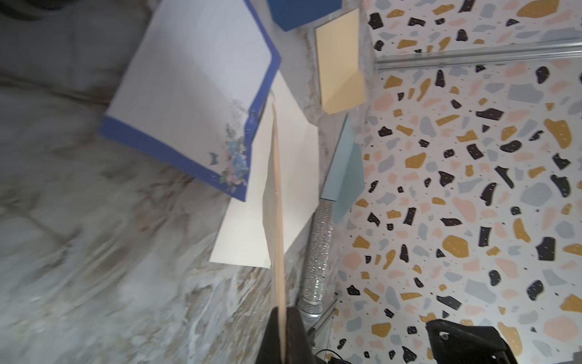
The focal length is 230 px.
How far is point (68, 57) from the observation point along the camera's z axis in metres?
0.120

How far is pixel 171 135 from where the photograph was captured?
0.163m

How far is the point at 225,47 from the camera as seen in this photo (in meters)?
0.206

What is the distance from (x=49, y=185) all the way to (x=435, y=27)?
0.763 meters

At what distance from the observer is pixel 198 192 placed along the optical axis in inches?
8.13

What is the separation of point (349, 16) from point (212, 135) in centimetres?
39.7

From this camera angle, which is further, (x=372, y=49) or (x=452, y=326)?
(x=372, y=49)

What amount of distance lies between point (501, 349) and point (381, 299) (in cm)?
53.7

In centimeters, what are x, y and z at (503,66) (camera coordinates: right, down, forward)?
(56.8, -28.9, 63.2)

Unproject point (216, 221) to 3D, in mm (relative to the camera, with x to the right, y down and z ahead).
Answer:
(-77, 38, 231)

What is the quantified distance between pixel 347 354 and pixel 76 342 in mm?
810

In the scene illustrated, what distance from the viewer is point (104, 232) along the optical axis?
146 millimetres

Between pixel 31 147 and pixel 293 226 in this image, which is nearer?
pixel 31 147

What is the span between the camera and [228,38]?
0.207 m

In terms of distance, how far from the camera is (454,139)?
0.667m

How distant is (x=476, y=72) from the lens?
2.154ft

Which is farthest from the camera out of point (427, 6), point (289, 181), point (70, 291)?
point (427, 6)

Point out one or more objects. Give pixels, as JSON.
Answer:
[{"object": "paper", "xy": [276, 206]}]
